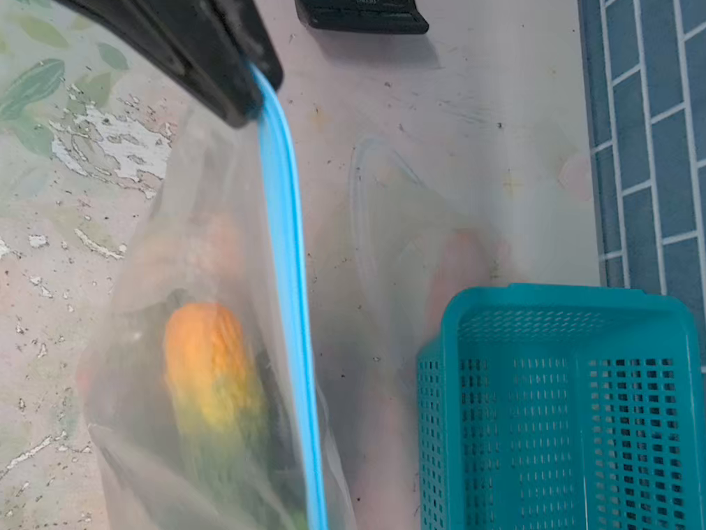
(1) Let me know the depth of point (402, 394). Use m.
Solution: I'd say 0.437 meters.
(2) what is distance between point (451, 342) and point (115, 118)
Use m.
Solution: Estimated: 0.313 meters.
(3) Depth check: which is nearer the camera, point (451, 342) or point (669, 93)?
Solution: Point (451, 342) is closer to the camera.
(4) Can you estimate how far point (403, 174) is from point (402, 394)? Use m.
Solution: Around 0.200 meters, point to point.
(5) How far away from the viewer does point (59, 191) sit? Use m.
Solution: It's about 0.357 meters away.
